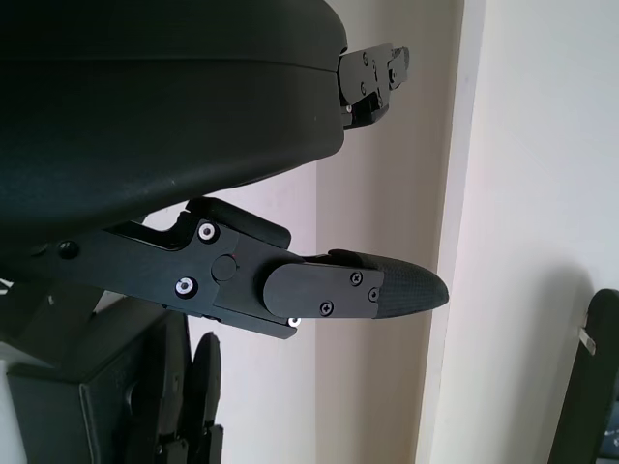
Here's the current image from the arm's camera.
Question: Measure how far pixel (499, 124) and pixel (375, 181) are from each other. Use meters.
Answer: 0.207 meters

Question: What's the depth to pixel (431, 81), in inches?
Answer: 19.4 inches

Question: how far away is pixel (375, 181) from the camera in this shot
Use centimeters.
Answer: 55.6 centimeters

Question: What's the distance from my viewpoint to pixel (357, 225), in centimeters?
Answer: 58.6 centimeters

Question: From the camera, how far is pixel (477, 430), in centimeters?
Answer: 76.5 centimeters

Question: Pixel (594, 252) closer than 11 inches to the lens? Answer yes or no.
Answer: no

